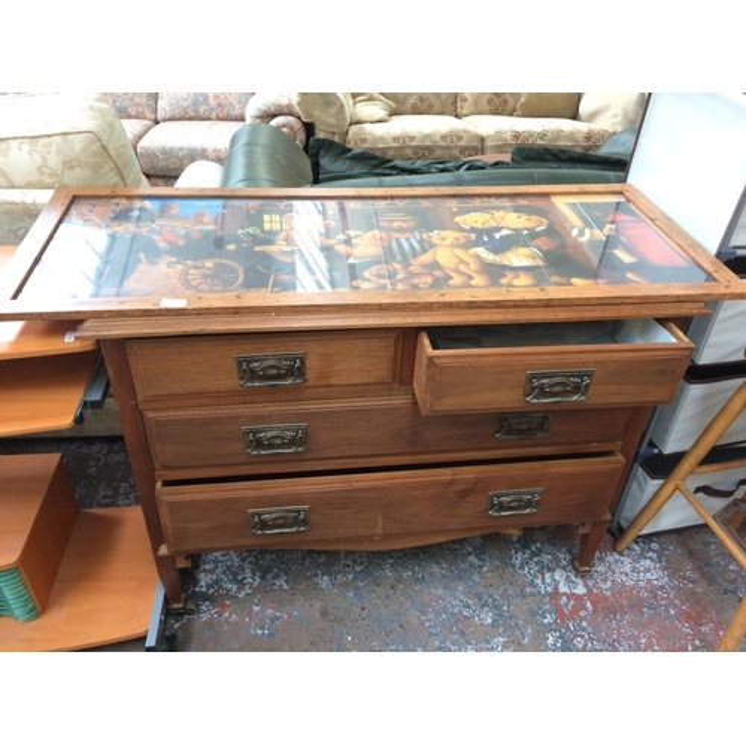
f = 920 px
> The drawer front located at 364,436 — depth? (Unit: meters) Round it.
Its depth is about 1.87m.
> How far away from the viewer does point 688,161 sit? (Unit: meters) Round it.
That's 1.92m.
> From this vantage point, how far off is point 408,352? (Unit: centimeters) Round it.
I'd say 175cm.
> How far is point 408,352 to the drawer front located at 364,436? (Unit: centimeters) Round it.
Roughly 22cm in a straight line.
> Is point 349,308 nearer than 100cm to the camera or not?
no
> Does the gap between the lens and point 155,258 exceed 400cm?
no
